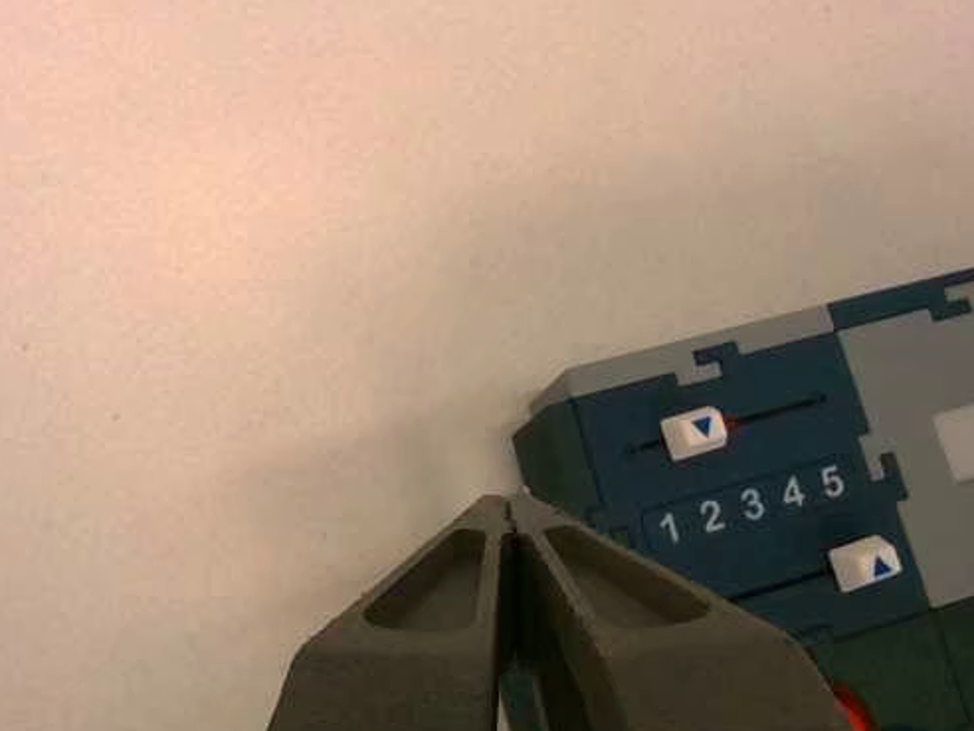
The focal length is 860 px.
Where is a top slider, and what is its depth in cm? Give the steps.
Location: (699, 430)
Edges: (663, 441), (726, 424)
Size in the image = √((726 − 663)² + (441 − 424)²) = 65 px
True size ≈ 2.1 cm
Depth = focal length × true size ÷ size in the image = 860 × 2.1 ÷ 65 = 27.8 cm
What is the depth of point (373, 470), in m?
0.364
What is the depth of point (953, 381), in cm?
30.2
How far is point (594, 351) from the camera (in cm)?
38.3
